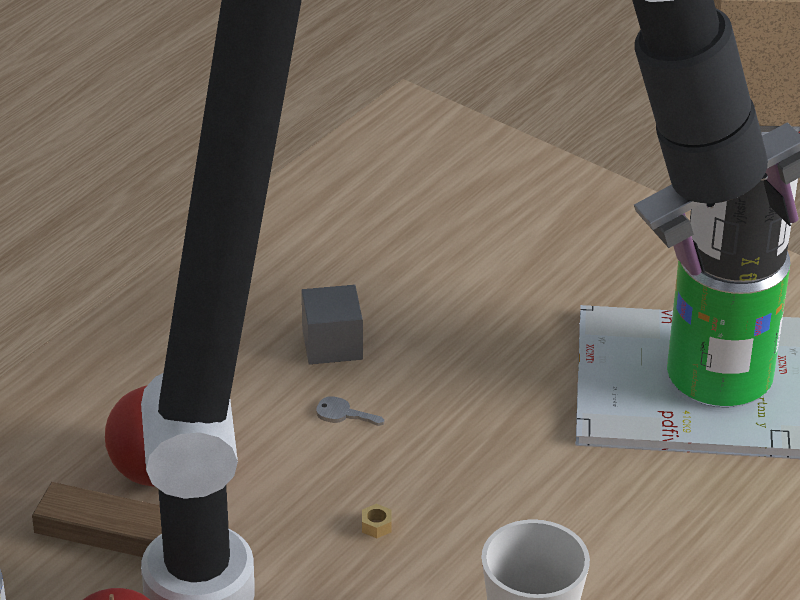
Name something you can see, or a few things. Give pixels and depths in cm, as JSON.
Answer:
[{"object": "nut", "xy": [376, 515], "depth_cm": 156.8}, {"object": "cube", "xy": [332, 324], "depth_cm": 166.6}]

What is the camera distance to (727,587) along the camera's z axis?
60.13 inches

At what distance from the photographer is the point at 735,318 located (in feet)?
5.206

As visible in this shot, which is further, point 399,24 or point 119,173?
point 399,24

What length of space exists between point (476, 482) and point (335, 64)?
2031 millimetres

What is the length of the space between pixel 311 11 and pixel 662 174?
651 millimetres

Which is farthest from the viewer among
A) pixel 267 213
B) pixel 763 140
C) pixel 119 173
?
pixel 119 173

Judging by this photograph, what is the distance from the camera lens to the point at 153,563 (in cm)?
149.1

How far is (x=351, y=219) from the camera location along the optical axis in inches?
71.48

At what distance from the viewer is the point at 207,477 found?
4.629 ft

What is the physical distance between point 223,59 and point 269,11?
0.042 m

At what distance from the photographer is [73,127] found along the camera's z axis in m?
3.440

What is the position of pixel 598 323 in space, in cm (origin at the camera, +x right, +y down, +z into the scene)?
(14.2, 1.7, 171.1)

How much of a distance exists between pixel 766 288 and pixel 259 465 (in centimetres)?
35.8

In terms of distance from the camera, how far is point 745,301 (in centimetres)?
157.8

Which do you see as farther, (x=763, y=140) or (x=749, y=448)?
(x=749, y=448)

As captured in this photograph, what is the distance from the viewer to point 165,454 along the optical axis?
4.575 feet

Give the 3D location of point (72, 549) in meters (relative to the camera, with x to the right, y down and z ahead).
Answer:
(-0.212, 0.161, 1.548)
